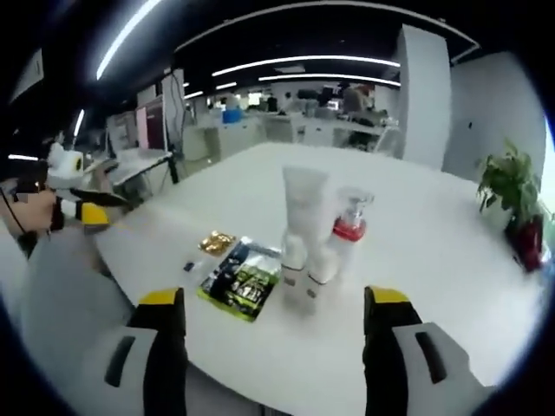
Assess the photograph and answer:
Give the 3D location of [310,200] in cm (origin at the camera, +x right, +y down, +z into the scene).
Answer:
(4.2, -1.0, 21.8)

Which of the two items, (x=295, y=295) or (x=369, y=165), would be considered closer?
(x=295, y=295)

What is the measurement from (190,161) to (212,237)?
355.2cm

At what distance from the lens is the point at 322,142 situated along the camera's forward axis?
2.29 meters

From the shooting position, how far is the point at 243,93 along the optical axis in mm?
4096

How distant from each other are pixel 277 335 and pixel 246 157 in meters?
0.87

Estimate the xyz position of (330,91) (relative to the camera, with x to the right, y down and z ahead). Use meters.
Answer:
(1.386, -2.902, 3.709)

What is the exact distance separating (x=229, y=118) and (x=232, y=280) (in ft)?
10.20

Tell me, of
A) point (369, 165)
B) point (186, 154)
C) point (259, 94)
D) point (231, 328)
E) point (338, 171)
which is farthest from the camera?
point (259, 94)

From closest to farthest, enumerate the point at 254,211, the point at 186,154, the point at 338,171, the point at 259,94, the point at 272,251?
the point at 272,251
the point at 254,211
the point at 338,171
the point at 186,154
the point at 259,94

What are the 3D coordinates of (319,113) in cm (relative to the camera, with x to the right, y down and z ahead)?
(103.4, -219.0, 374.2)

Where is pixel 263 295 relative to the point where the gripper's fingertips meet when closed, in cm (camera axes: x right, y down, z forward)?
(-2.9, 8.0, 13.9)

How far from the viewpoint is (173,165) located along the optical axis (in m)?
0.80

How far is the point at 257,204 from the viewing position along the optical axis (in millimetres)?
512

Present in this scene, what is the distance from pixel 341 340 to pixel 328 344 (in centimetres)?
1.9

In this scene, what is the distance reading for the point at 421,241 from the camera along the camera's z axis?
1.081 feet

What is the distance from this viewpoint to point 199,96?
3922mm

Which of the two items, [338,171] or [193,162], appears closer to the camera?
[338,171]

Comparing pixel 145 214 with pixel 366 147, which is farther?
pixel 366 147

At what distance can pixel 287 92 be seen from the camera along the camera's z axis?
13.188 ft

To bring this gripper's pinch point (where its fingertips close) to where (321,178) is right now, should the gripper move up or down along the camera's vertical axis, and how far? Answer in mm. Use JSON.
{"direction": "up", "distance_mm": 89}

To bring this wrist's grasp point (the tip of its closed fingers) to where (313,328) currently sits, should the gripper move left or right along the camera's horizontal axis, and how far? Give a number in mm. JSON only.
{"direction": "right", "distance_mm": 43}

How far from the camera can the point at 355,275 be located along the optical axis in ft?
0.94

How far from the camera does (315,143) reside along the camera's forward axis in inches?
92.14

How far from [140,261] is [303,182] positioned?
1.290 feet

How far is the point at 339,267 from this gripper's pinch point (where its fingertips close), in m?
0.12

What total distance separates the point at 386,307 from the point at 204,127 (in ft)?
11.68
